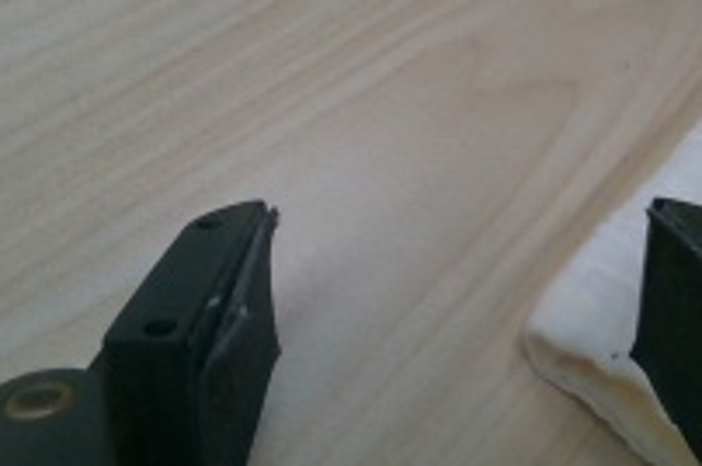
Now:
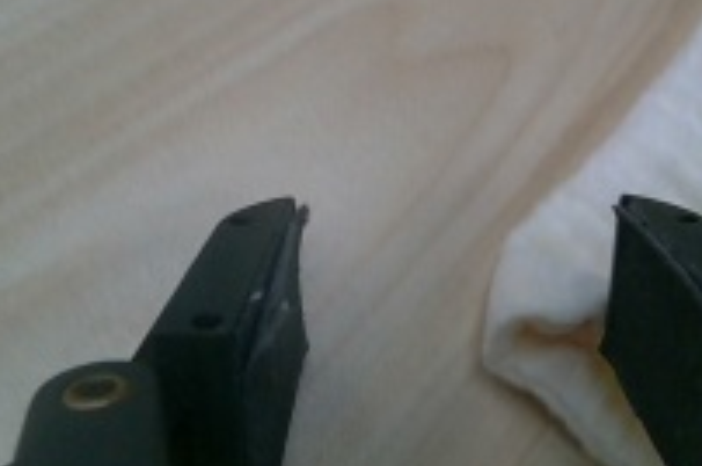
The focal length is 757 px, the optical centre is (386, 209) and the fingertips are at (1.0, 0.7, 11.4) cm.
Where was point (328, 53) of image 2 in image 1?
[417, 83]
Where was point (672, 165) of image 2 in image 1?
out of view
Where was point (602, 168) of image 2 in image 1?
[656, 194]
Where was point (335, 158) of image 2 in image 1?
[426, 175]
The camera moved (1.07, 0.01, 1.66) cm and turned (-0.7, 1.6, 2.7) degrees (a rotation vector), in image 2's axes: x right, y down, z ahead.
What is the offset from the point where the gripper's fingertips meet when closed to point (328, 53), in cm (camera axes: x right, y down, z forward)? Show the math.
In image 1: (417, 83)
Lens distortion: small
Corrected for the turn = (417, 83) rotated by (0.7, -1.6, -2.7) degrees = (390, 73)
Shift in x = 390 − 328 = 62 px
Pixels from centre = 390 − 386 = 4 px
Depth = (focal length × move right − pixels from centre × move ahead) ÷ shift = (757 × 1.07 − 4 × 1.66) ÷ 62 = (809.99 − 6.64) ÷ 62 = 803.35 ÷ 62 = 13.0 cm
Right of the camera = (x − centre x) × depth ÷ focal length = (328 − 386) × 13.0 ÷ 757 = -1.0 cm
Down from the camera = (y − centre y) × depth ÷ focal length = (53 − 209) × 13.0 ÷ 757 = -2.7 cm
From the fingertips = (right, down, depth) − fingertips = (-1.0, -2.7, 13.0) − (1.0, 0.7, 11.4) = (-2.0, -3.4, 1.6) cm
Between the fingers? no
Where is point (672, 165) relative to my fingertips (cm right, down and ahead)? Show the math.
In image 1: out of view, so can't triangulate
Depth by eye ≈ 12.3 cm
Right of the camera = (x − centre x) × depth ÷ focal length = (672 − 386) × 12.3 ÷ 757 = 4.6 cm
Down from the camera = (y − centre y) × depth ÷ focal length = (165 − 209) × 12.3 ÷ 757 = -0.7 cm
From the fingertips = (right, down, depth) − fingertips = (4.6, -0.7, 12.3) − (1.0, 0.7, 11.4) = (3.6, -1.4, 0.9) cm
Between the fingers? maybe
